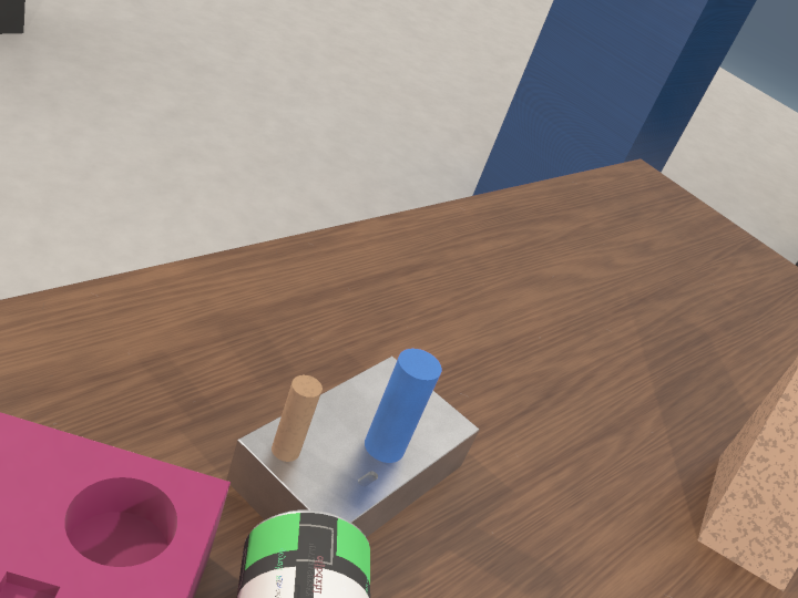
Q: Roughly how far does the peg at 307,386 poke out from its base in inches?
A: 2.1 inches
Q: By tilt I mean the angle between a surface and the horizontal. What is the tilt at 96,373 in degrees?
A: 0 degrees
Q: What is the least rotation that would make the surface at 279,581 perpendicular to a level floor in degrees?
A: 58 degrees
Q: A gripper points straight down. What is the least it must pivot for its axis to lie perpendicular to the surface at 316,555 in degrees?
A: 4 degrees
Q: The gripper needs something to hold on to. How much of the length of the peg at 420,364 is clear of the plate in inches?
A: 2.7 inches
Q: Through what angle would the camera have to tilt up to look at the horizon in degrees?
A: 35 degrees
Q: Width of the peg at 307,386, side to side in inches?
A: 0.7 inches
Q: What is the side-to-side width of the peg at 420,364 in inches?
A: 1.0 inches
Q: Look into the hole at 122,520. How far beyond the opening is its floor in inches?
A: 1.1 inches
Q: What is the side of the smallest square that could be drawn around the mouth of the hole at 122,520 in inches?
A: 2.0 inches
